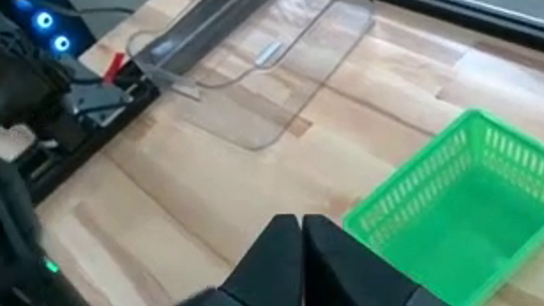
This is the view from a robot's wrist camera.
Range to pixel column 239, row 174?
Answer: ~0.588 metres
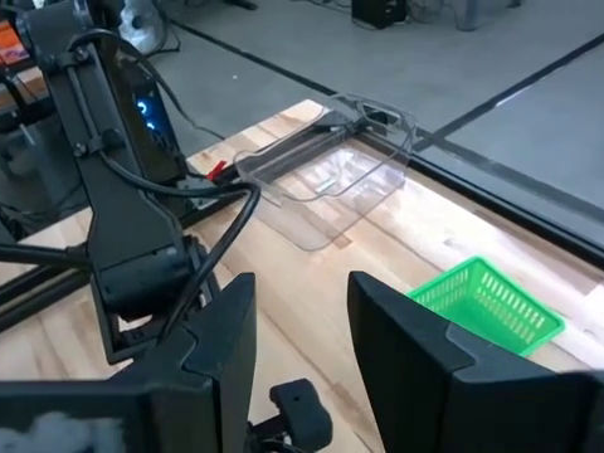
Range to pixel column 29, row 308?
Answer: ~0.555 metres
